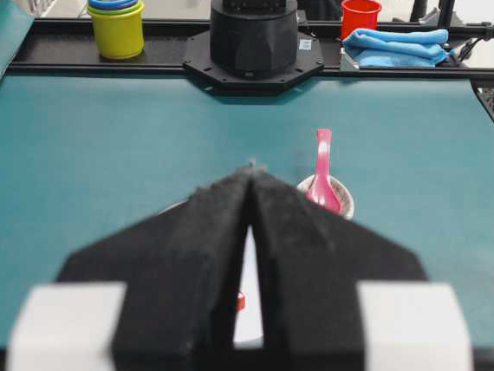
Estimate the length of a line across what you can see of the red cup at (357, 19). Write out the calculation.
True span ≈ 5.9 cm
Edge pixels: (341, 19), (377, 19)
Apparent span = 377 - 341 = 36 px
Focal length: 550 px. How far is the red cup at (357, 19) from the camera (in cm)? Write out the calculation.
Distance from the camera = focal length · true span / apparent span = 550 · 5.9 / 36 = 90.1 cm
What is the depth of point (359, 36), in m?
0.866
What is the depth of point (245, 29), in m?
0.748
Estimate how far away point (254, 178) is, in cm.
10.8
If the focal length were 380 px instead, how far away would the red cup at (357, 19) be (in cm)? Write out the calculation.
Distance from the camera = focal length · true span / apparent span = 380 · 5.9 / 36 = 62.3 cm
